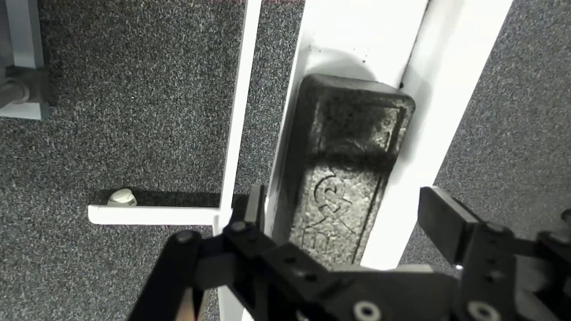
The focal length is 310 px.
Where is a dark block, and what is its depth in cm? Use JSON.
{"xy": [353, 113], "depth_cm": 13.8}
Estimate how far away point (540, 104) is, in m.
1.256
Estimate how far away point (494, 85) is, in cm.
116.1
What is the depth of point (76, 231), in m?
0.985
